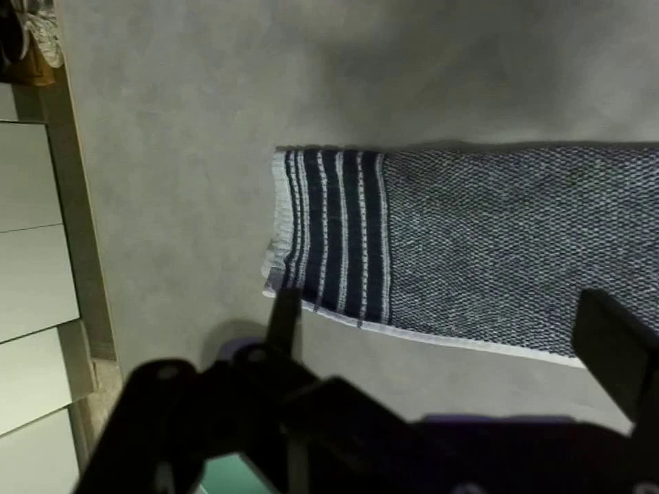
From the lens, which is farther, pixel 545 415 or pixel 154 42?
pixel 154 42

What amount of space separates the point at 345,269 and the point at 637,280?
227mm

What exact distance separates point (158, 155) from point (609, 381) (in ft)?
1.688

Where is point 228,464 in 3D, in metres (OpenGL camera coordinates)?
(-0.104, -0.225, -0.525)

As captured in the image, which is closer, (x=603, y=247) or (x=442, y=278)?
(x=603, y=247)

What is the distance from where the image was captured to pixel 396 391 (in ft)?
1.477

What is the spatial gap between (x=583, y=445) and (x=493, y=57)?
33.0cm

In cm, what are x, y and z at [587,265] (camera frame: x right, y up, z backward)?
(18.2, -1.3, -34.7)

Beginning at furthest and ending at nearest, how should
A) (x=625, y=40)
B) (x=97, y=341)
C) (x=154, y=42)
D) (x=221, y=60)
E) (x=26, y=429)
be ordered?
1. (x=97, y=341)
2. (x=26, y=429)
3. (x=154, y=42)
4. (x=221, y=60)
5. (x=625, y=40)

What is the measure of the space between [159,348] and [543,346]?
1.437 feet

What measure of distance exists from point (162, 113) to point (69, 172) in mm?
1454

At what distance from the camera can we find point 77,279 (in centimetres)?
189.3

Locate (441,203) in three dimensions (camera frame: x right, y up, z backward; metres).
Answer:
(0.089, 0.035, -0.399)

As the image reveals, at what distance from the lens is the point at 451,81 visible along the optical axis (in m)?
0.378

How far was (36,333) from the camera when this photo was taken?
176.1 centimetres

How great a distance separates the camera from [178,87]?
1.725ft

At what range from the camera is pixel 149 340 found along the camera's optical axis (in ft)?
2.027

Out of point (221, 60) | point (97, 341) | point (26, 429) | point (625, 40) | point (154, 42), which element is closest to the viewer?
point (625, 40)

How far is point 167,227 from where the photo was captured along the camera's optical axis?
56.9 centimetres

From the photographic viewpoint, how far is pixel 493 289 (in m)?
0.385

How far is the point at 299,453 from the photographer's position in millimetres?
97

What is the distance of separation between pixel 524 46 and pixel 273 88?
0.724 ft

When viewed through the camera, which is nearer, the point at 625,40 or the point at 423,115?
the point at 625,40
